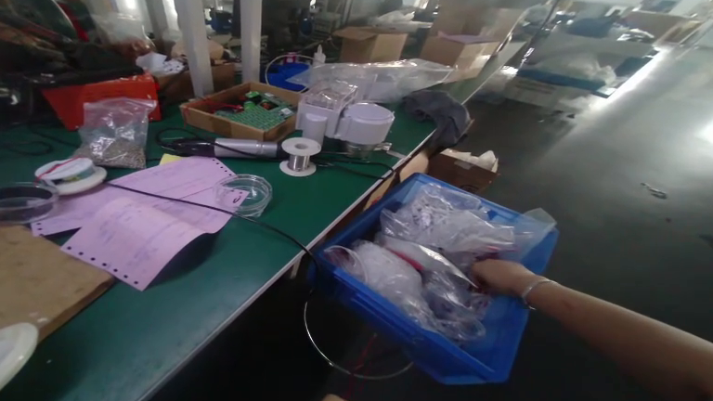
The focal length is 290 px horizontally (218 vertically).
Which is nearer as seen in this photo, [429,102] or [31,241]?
[31,241]

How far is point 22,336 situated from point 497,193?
90.92 inches

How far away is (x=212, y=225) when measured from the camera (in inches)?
12.99

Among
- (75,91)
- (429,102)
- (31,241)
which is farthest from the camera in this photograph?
(429,102)

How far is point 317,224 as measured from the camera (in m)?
0.405

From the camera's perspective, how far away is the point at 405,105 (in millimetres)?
702

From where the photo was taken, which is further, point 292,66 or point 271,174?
point 292,66

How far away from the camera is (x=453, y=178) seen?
5.541ft

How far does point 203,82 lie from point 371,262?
1.801ft

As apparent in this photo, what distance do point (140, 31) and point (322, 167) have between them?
647 mm

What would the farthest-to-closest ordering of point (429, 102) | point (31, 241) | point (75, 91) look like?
point (429, 102)
point (75, 91)
point (31, 241)

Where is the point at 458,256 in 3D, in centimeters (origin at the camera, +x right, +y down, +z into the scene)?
(18.1, 13.3, 61.4)

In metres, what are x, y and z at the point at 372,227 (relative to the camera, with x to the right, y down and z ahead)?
(0.028, 0.073, 0.638)

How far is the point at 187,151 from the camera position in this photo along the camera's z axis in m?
0.396

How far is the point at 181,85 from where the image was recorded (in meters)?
0.528

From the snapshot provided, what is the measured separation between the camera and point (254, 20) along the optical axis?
1.675 ft

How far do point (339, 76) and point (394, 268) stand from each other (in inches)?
21.24

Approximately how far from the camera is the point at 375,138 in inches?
18.46

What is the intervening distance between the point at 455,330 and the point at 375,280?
0.419 ft

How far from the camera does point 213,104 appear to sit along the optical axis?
1.665ft

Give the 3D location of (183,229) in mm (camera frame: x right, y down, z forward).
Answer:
(-170, 40, 264)

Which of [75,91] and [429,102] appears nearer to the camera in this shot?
[75,91]

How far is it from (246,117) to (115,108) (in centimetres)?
22.7
